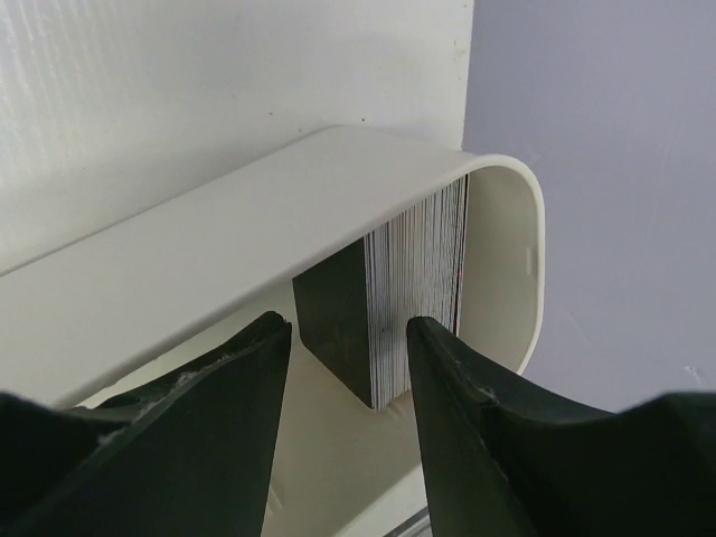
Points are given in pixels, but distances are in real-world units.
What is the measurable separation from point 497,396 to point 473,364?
1.9 centimetres

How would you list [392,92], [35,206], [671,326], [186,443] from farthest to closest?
[671,326]
[392,92]
[35,206]
[186,443]

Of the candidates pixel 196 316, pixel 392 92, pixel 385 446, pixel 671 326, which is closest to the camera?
pixel 196 316

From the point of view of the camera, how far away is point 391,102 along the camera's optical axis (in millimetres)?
191

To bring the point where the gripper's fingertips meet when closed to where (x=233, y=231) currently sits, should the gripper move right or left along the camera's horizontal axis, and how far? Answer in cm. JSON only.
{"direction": "left", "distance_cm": 3.1}

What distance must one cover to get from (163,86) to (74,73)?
0.025 meters

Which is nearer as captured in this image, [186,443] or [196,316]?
[186,443]

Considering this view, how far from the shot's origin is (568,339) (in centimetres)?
26.2

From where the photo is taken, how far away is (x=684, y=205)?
0.191 metres

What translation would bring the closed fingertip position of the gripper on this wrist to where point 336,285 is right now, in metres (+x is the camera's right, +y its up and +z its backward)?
(-0.004, 0.011, -0.007)

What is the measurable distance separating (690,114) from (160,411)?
0.215 meters

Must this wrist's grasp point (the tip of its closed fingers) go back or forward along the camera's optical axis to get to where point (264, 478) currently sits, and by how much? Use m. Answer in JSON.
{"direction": "back", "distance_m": 0.039}

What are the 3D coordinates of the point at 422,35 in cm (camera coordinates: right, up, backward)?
(2.9, 9.9, -18.8)

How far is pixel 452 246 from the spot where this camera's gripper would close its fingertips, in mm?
45

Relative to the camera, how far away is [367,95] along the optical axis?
0.602 feet

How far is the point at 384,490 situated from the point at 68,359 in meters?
0.109

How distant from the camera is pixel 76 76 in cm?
12.8

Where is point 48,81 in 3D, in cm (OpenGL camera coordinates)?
(-8.8, 5.3, -12.4)

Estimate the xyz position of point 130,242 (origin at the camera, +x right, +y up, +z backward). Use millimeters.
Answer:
(-66, 7, -128)

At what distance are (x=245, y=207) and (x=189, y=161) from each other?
1.54 inches

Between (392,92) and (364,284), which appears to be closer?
(364,284)

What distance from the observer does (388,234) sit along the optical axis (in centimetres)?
13.6

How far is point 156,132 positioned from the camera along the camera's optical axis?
144 millimetres

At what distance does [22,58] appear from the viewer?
12.0cm

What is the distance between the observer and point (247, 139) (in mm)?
162

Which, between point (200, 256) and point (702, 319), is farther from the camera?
point (702, 319)

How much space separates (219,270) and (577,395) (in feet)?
0.829
